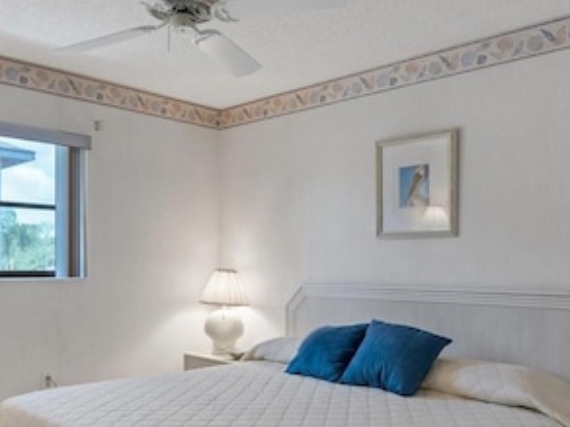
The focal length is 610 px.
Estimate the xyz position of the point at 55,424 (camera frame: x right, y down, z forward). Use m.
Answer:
(-0.91, 0.84, 2.27)

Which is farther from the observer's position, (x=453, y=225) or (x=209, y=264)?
(x=209, y=264)

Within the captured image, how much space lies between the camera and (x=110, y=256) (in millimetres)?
4116

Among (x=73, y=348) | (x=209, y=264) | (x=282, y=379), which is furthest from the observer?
(x=209, y=264)

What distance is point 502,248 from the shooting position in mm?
3332

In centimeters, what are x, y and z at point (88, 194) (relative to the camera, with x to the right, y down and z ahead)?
(-132, -12, 402)

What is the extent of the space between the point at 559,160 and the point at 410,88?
0.97 m

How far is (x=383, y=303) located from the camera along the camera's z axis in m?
3.71

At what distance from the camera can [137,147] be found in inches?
171

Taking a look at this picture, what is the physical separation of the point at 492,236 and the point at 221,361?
1.89 metres

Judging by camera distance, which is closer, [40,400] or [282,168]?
[40,400]

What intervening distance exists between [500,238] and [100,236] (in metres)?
2.50

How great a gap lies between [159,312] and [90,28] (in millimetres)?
2063

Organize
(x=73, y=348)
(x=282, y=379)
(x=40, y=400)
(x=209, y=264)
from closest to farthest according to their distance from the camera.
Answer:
(x=40, y=400) < (x=282, y=379) < (x=73, y=348) < (x=209, y=264)

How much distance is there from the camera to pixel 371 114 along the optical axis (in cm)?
395

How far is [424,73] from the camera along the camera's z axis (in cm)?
372

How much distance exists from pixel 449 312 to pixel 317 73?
1709mm

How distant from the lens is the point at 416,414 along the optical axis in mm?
2514

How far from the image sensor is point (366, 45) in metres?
3.55

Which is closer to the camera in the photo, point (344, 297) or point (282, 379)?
point (282, 379)

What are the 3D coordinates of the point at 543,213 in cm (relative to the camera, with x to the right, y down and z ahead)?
(129, 2, 321)

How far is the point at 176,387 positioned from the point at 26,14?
1974 millimetres

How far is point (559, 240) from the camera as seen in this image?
3.14m
